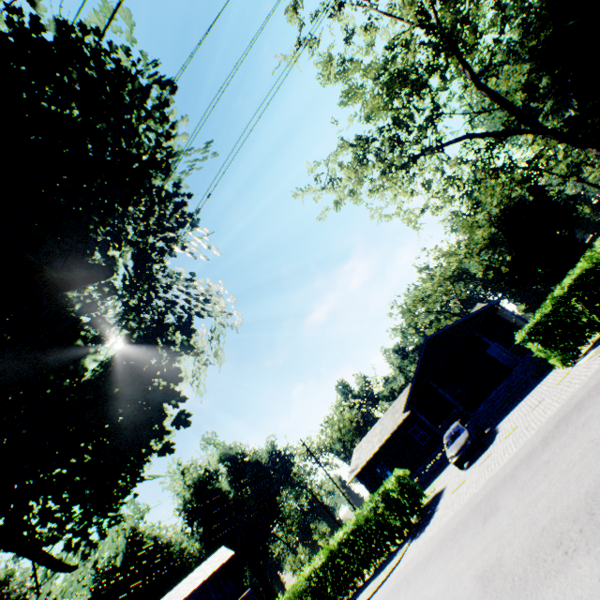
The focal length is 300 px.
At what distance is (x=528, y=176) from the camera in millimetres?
56469

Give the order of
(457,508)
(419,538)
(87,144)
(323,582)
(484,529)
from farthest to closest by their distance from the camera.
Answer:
(323,582), (419,538), (457,508), (87,144), (484,529)

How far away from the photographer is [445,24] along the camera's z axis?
18359 mm

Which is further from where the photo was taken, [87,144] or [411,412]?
[411,412]

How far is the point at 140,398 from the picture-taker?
9953mm

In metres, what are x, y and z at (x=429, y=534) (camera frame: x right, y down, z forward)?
(5.01, 9.06, 11.57)

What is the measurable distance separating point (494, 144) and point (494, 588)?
23548 millimetres

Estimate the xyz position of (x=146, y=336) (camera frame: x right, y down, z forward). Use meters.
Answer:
(-5.31, 1.25, 10.39)

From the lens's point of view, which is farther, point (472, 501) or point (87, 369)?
point (472, 501)

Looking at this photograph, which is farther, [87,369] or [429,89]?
[429,89]

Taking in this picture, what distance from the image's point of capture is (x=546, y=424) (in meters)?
9.76

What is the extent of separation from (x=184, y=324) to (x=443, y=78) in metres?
22.3

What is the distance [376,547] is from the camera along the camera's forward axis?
50.0ft

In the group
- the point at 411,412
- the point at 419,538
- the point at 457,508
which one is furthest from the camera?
the point at 411,412

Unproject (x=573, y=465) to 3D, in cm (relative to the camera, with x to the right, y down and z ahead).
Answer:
(567, 343, 622)

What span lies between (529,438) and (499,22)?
25703mm

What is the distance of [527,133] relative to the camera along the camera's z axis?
18031 mm

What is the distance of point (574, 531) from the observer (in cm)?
465

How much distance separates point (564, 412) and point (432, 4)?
70.1 feet

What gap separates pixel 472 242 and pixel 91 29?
58202mm

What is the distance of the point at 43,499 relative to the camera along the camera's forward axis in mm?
9172

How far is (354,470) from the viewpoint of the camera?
1153 inches

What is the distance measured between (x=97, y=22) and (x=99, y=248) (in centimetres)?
689
